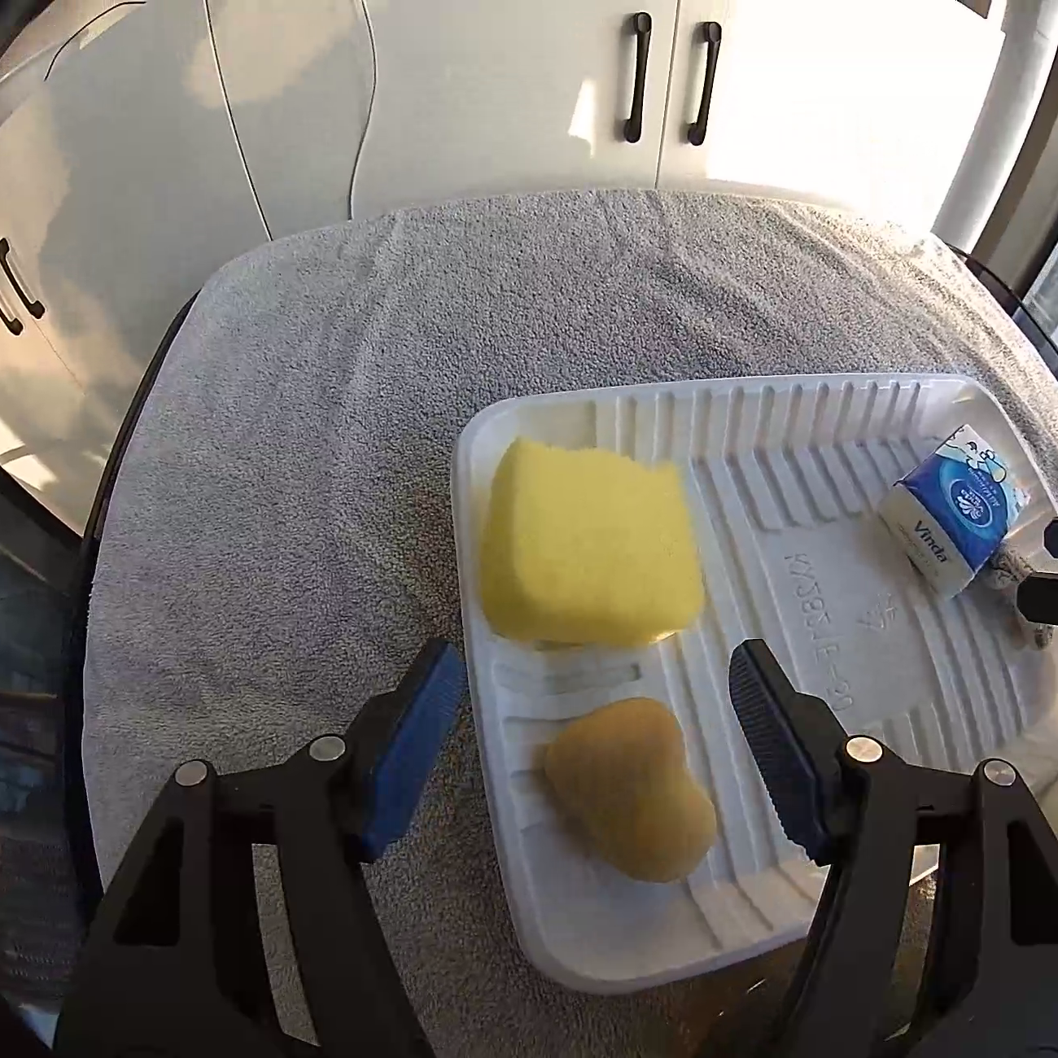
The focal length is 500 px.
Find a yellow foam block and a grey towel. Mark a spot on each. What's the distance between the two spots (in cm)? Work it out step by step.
Yellow foam block: pixel (589, 545), depth ≈ 14.0 cm
Grey towel: pixel (277, 560), depth ≈ 17.7 cm
Offset across the image ≈ 12.9 cm
Depth offset = 17.7 - 14.0 = 3.7 cm
Distance = sqrt(offset across the image^2 + depth offset^2) = sqrt(12.9^2 + 3.7^2) = 13.4 cm
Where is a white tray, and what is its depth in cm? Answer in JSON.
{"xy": [789, 465], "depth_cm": 20.9}
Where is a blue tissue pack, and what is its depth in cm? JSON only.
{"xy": [960, 501], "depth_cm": 17.1}
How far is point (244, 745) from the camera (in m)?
0.140
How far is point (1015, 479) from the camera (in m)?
0.181
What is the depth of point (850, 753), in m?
0.071
